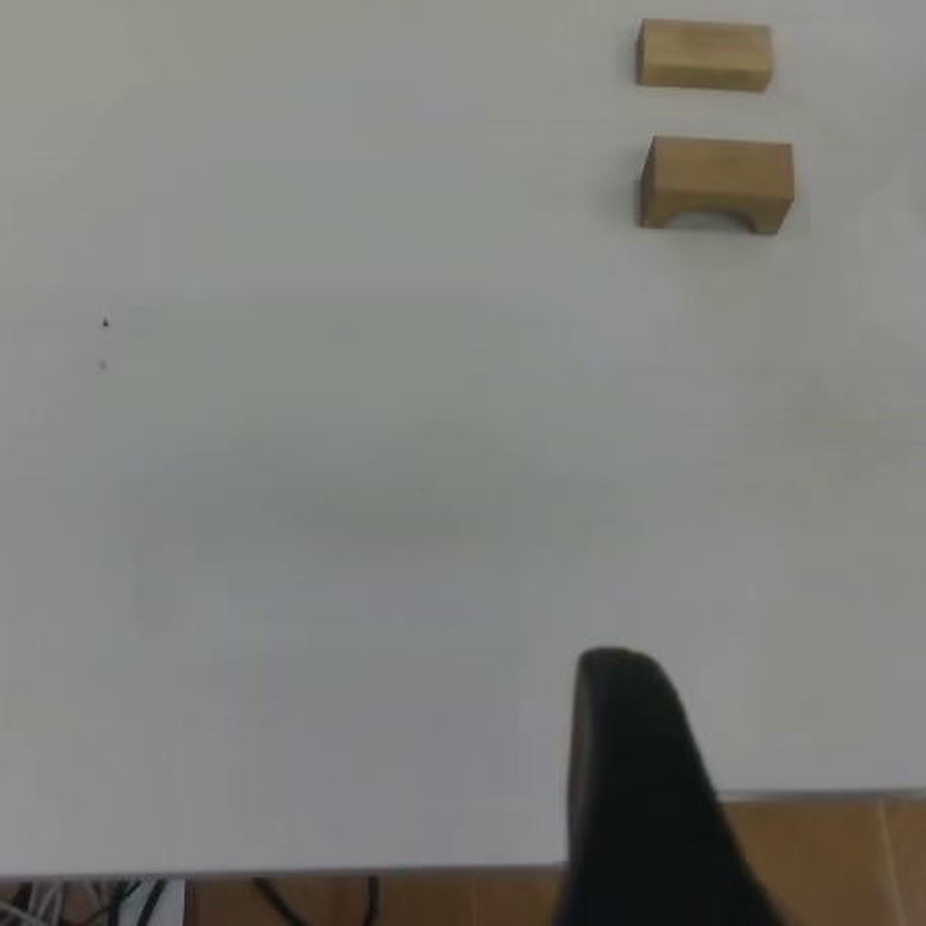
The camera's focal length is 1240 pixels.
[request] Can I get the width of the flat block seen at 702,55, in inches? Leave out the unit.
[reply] 1.2
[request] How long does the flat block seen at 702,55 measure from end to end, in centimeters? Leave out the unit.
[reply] 6.1
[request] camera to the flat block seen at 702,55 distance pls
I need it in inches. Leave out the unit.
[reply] 22.6
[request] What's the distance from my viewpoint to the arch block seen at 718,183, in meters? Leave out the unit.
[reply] 0.529
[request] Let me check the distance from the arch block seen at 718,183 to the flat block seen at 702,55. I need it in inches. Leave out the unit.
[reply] 3.2
